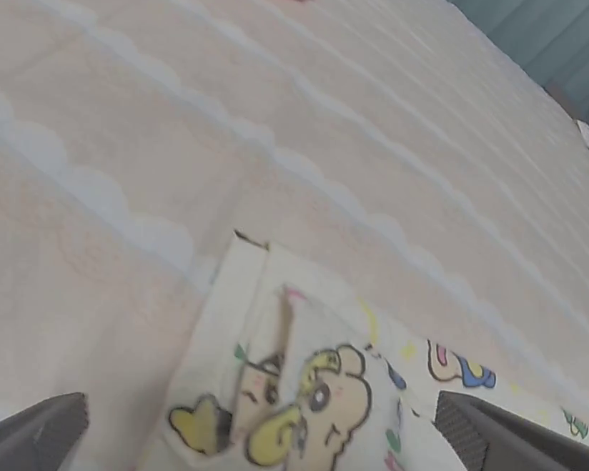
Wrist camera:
(1) As seen in the photo, which lies farther from the camera: pixel (189, 228) or pixel (533, 316)?
A: pixel (189, 228)
B: pixel (533, 316)
Solution: B
(2) Not the pixel distance, the real one: how far is pixel (419, 335) from pixel (347, 50)?
A: 243 mm
B: 356 mm
Solution: A
(3) What's the camera's distance to pixel (96, 176)?
A: 684 mm
B: 120 mm
C: 383 mm
D: 215 mm
Solution: B
